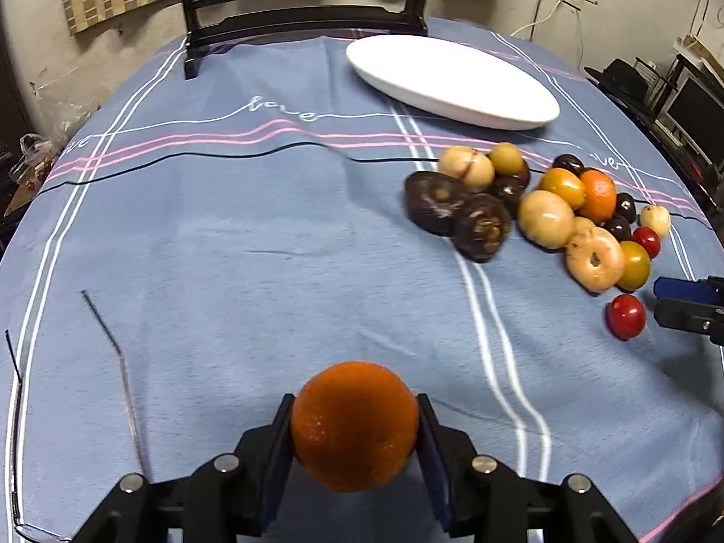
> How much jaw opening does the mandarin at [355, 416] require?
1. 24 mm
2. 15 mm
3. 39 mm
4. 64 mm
3. 39 mm
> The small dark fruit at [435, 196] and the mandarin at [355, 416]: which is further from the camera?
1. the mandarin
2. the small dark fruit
2. the small dark fruit
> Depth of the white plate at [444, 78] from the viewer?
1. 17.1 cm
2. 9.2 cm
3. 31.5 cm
3. 31.5 cm
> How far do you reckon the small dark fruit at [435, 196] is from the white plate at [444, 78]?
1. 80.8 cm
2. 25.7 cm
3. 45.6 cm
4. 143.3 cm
2. 25.7 cm
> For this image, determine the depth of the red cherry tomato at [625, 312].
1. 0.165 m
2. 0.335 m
1. 0.165 m
